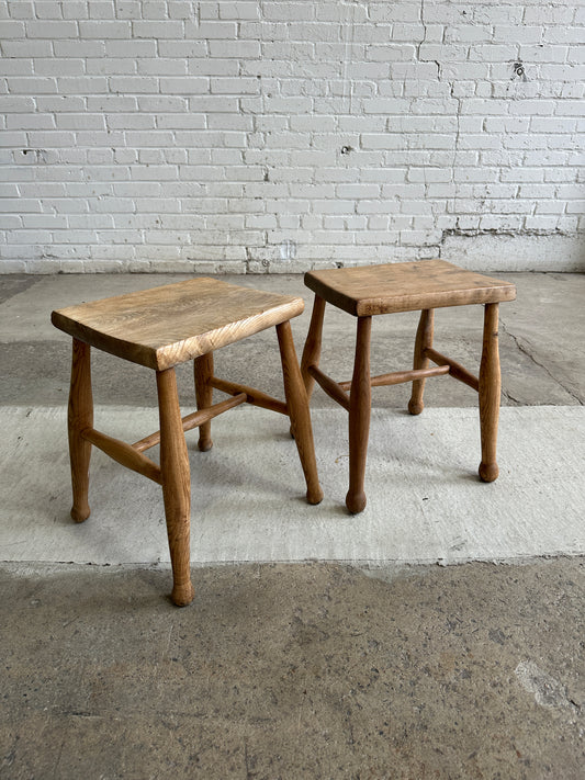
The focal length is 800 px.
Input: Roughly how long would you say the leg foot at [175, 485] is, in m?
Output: Roughly 0.40 m at its longest.
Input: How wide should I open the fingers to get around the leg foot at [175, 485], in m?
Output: 0.04 m or so.
